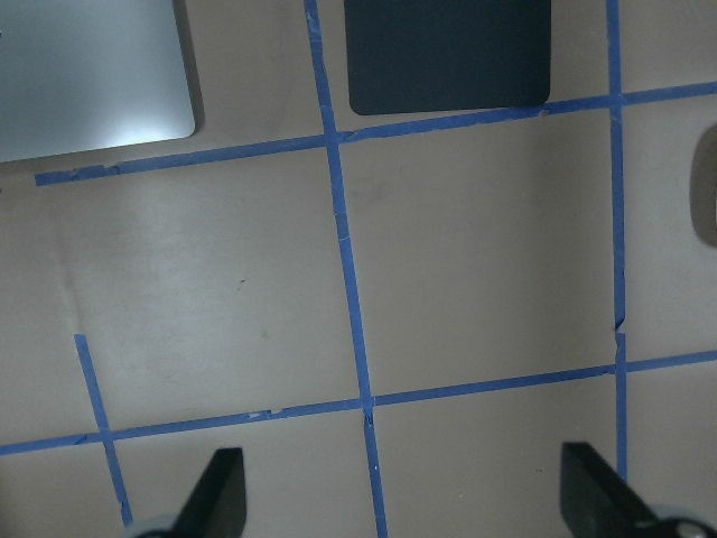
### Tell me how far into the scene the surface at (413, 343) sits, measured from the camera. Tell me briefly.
The depth of the surface at (413, 343) is 47.1 centimeters.

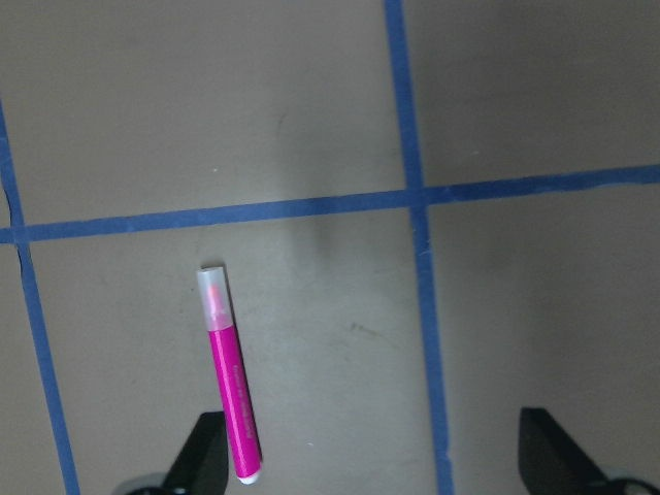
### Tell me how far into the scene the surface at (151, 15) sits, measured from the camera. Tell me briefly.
The depth of the surface at (151, 15) is 26.8 centimeters.

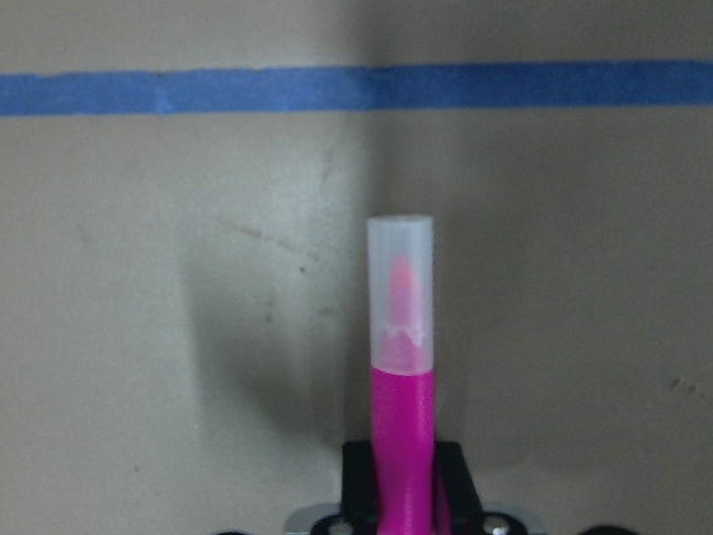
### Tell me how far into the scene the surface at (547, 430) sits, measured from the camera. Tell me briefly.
The depth of the surface at (547, 430) is 15.2 centimeters.

